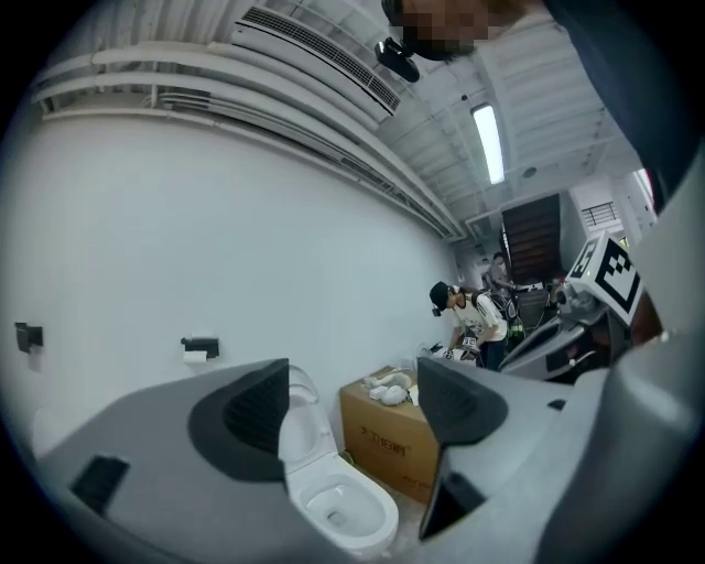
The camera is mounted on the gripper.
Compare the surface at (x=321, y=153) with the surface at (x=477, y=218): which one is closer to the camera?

the surface at (x=321, y=153)

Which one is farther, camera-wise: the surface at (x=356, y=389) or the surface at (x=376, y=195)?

the surface at (x=376, y=195)

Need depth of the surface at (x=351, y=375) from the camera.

about 1.14 m

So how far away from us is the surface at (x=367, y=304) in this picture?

about 1.40 m

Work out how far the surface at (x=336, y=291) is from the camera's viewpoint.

about 1.22 m

